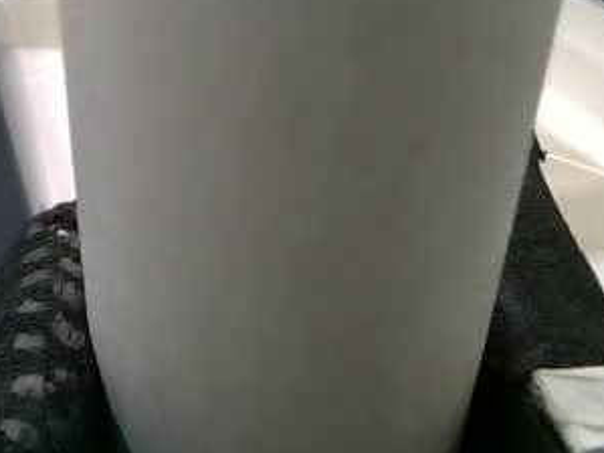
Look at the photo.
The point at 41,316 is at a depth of 65 mm.
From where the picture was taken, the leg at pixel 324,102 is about 54 mm away.
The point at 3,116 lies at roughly 419 mm from the camera.
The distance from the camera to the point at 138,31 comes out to 53 mm.
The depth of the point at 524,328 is 66 mm.
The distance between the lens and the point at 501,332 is 67 mm.
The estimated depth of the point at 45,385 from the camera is 61 mm.
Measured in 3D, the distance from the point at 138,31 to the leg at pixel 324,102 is 13 mm.
